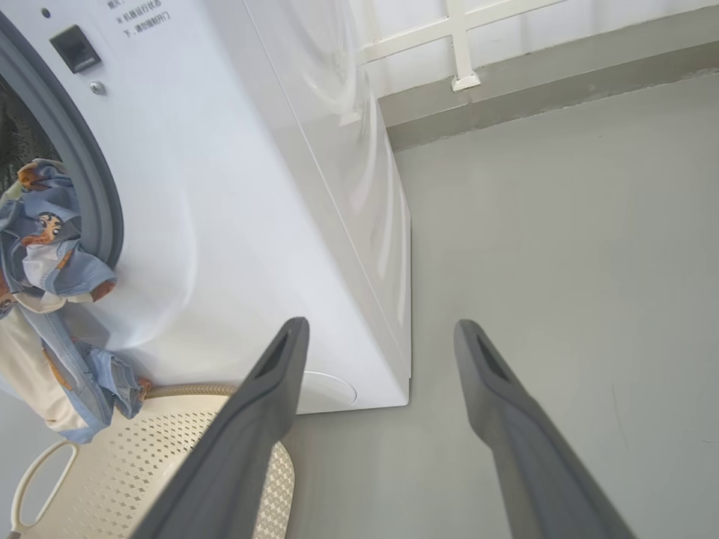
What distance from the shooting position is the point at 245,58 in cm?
20.6

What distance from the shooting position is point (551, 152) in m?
0.727

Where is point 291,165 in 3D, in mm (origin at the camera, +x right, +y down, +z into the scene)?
(-44, -68, 240)

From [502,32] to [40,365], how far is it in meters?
1.130

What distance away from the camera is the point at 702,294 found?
0.414 m

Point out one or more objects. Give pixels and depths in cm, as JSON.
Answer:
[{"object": "clothes", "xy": [34, 255], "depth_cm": 30.4}, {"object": "washing machine", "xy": [250, 195], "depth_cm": 24.9}]

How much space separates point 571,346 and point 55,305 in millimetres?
536

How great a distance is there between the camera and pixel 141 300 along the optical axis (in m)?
0.369

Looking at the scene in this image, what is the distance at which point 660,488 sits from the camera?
30.6 cm

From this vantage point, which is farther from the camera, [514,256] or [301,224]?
[514,256]

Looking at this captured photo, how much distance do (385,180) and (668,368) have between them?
404mm

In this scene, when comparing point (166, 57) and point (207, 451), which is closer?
point (207, 451)

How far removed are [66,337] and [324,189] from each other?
0.300 metres

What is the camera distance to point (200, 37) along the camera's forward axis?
186 mm

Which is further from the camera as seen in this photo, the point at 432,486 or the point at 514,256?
the point at 514,256

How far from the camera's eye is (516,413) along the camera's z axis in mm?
69

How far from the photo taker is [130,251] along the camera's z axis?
1.059 ft

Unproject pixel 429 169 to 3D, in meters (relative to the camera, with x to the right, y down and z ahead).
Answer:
(0.162, -0.228, 0.833)
